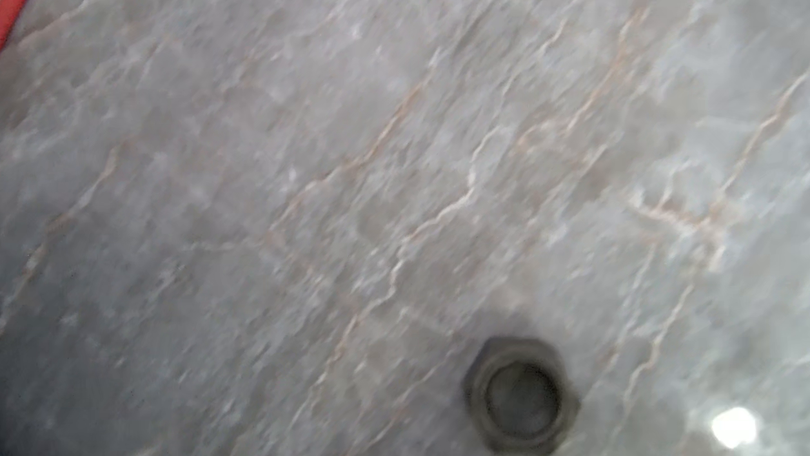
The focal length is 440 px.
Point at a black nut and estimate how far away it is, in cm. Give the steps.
Position in the image: (516, 387)
Endpoints: (465, 390), (578, 401)
Size in pixels = √((578 − 465)² + (401 − 390)²) = 114 px
Physical size ≈ 2.4 cm
Distance = focal length × physical size ÷ size in pixels = 440 × 2.4 ÷ 114 = 9.3 cm
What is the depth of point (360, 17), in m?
0.102
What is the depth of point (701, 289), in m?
0.095
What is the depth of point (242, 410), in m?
0.105
